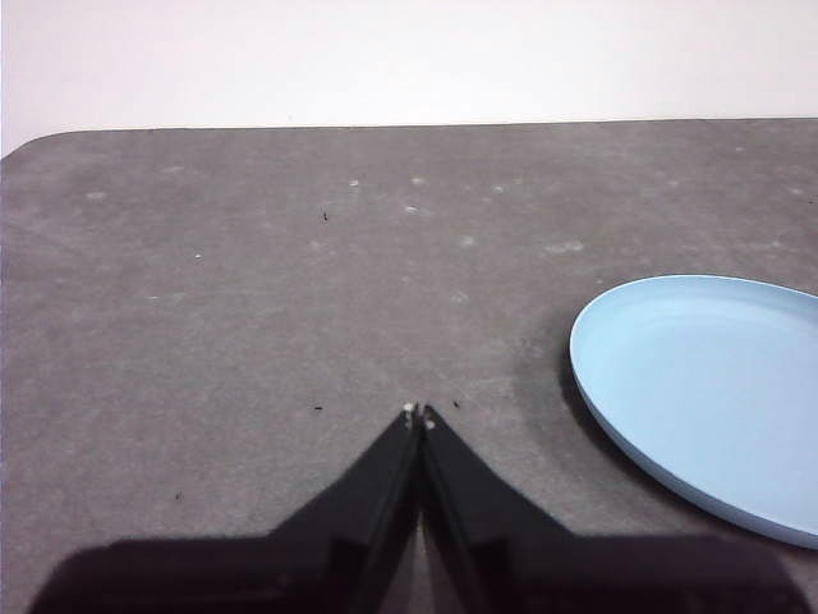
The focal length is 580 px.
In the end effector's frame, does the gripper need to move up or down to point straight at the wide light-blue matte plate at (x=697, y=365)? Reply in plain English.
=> The gripper should go down.
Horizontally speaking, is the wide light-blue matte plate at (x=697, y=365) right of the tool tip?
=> Yes
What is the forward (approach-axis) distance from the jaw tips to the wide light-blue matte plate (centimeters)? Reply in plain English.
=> 18 cm.
